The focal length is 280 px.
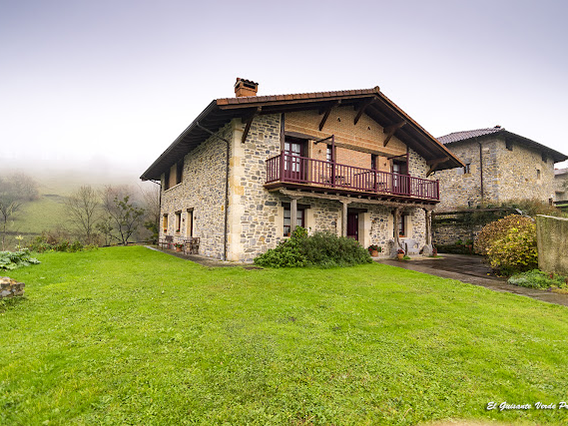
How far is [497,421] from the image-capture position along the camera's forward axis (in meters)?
1.92

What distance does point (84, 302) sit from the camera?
4.81 m

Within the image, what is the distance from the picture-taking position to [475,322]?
388cm

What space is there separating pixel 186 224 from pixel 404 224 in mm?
11510

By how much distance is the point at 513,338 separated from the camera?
10.8 feet

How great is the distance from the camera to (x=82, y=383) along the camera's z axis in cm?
235

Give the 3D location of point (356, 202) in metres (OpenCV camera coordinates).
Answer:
(3.25, -0.50, 12.33)

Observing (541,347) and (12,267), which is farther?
(12,267)

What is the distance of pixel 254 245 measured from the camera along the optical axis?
33.0 ft

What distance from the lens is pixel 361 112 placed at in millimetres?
12340

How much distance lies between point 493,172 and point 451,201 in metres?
3.21

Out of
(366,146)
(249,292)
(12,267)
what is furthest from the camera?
(366,146)

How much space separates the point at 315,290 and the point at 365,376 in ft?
11.0

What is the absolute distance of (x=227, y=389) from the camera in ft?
7.42

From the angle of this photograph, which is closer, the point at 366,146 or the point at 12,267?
the point at 12,267

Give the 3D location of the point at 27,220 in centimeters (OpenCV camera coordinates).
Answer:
(-2085, 63, 2295)

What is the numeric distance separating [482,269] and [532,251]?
2.04 m

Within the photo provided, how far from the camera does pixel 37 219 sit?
77.8 ft

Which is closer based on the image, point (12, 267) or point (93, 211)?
point (12, 267)

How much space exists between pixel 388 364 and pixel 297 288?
133 inches

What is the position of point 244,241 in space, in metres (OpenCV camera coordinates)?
(-1.41, 1.01, 9.85)

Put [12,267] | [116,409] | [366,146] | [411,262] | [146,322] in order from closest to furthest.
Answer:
[116,409] → [146,322] → [12,267] → [411,262] → [366,146]

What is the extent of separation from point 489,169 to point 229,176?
57.7 feet
